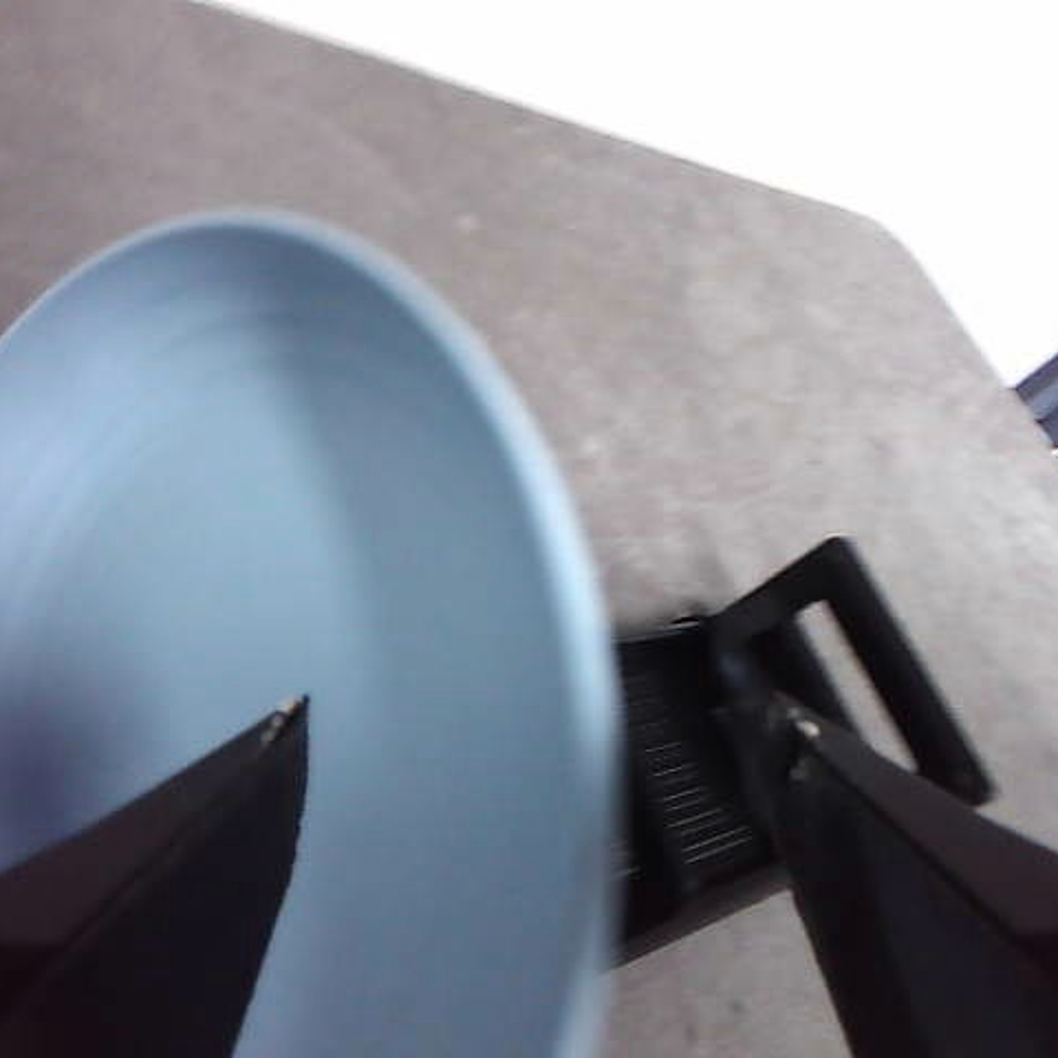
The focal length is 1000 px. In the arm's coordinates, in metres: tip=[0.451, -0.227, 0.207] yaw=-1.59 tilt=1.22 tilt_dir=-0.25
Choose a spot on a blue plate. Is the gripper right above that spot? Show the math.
Blue plate: pixel (241, 479)
Going straight down, the gripper lands at: (538, 732)
Error right in the image ≈ -0.039 m
Error up in the image ≈ 0.080 m
Image right, in the arm's axes = (cos(yaw), sin(yaw)) = (cos(-1.59), sin(-1.59)) = (-0.019, -1.000)
Image up, in the arm's axes = (-sin(yaw), cos(yaw)) = (1.000, -0.019)
Move = error right × image right + error up × image up = -0.039 × (-0.019, -1.000) + 0.080 × (1.000, -0.019) = (0.081, 0.037) m
Goal = tip + move = (0.451, -0.227) + (0.081, 0.037) = (0.532, -0.190) m
Length of the move = √(0.081² + 0.037²) = 0.089 m
Lined up (within 0.02 m)? 0.089 ≥ 0.02, so no
